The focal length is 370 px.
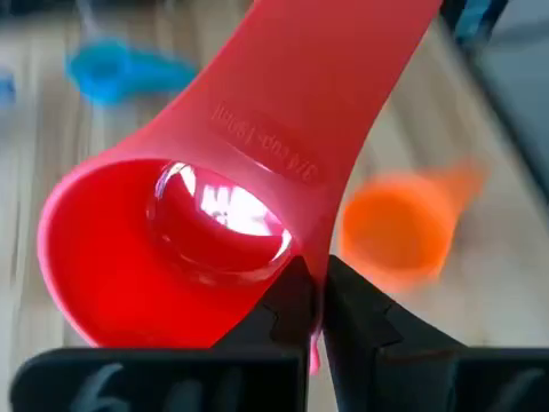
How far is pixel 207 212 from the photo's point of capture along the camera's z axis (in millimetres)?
128

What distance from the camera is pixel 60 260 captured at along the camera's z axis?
0.105m

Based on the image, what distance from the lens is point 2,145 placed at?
412 mm

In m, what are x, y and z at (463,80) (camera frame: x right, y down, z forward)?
(0.210, -0.139, 0.404)

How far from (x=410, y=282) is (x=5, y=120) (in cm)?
46.2

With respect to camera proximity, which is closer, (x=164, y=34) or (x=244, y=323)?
(x=244, y=323)

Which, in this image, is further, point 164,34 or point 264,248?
point 164,34

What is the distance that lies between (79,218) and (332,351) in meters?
0.078

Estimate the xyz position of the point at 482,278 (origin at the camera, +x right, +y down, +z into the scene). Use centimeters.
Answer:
(18.0, 6.3, 31.4)

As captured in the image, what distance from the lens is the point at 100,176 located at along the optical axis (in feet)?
0.339

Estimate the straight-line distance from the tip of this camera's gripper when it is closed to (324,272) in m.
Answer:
0.018

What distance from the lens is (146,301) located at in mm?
121

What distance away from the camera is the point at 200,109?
0.308ft

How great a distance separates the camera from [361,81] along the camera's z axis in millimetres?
103

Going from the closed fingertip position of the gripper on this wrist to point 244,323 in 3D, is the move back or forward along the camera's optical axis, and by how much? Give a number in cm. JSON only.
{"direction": "back", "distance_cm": 4.3}

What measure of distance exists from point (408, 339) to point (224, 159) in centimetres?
5.7

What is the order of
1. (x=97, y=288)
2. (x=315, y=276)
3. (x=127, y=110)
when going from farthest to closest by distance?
(x=127, y=110) → (x=97, y=288) → (x=315, y=276)

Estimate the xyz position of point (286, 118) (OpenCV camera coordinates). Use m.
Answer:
(0.003, -0.023, 0.097)

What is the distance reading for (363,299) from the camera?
0.076m

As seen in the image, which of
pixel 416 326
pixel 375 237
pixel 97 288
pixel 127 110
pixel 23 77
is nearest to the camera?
pixel 416 326

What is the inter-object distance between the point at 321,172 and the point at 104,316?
0.078 m

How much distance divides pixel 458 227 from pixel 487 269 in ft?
0.145

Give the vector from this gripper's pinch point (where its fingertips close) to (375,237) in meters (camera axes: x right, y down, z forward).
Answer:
(0.069, 0.005, 0.188)

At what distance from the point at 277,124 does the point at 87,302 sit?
77 mm

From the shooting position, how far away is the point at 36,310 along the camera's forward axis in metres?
0.332

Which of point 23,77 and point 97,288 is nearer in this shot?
point 97,288

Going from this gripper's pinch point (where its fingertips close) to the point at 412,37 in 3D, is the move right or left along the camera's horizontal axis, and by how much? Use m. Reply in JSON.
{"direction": "right", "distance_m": 0.028}
